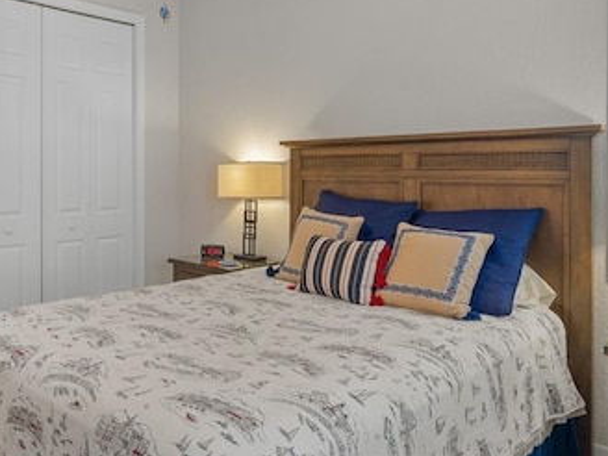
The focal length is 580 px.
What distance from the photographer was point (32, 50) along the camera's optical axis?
357 centimetres

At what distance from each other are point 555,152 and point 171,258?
275cm

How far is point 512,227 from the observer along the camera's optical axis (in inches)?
101

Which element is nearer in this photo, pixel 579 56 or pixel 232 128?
pixel 579 56

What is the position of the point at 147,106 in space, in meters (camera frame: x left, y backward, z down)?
(1.21, -4.29, -0.93)

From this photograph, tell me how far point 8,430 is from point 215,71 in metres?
3.12

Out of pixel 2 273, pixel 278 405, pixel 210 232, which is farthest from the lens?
pixel 210 232

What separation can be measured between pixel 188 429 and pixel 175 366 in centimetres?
38

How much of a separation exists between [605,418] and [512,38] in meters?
1.70

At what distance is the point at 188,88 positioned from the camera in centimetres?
440

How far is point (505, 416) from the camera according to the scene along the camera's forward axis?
6.68ft

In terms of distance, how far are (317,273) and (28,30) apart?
2554mm

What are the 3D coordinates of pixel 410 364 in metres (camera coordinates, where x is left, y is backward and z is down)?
(-0.29, -1.76, 0.38)

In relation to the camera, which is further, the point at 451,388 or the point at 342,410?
the point at 451,388

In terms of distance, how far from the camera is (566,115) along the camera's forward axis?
8.87 ft

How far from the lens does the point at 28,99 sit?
3.59 metres

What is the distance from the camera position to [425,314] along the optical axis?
2.34 metres

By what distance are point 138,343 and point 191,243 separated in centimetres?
272

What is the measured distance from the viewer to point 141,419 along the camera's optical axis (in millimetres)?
1282

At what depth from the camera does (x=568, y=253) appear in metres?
2.65

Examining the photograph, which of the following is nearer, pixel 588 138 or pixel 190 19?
pixel 588 138

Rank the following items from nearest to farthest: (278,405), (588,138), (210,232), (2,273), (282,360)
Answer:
1. (278,405)
2. (282,360)
3. (588,138)
4. (2,273)
5. (210,232)

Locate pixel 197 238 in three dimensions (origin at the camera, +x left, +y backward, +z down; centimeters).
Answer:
(83, -442, 8)
